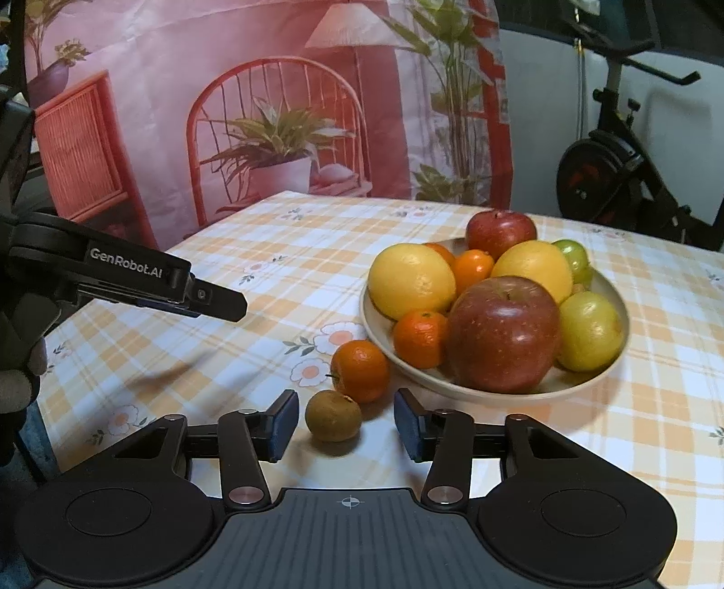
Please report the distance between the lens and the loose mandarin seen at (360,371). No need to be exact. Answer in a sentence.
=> The loose mandarin seen at (360,371) is at a depth of 174 mm.
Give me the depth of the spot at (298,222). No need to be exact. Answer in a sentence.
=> The estimated depth of the spot at (298,222) from the camera is 483 mm.
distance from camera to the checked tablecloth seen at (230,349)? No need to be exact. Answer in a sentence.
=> From the lens, the checked tablecloth seen at (230,349) is about 252 mm away.
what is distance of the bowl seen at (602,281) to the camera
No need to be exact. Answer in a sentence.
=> Along the camera's viewing axis, the bowl seen at (602,281) is 204 mm out.
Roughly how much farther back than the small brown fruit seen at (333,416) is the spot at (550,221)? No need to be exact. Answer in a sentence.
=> Relative to the camera, the spot at (550,221) is deeper than the small brown fruit seen at (333,416) by 220 mm.
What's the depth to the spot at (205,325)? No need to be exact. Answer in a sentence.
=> The distance between the camera and the spot at (205,325) comes out to 286 mm.
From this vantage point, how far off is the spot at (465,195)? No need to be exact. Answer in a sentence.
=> The distance from the camera to the spot at (465,195) is 894 mm.
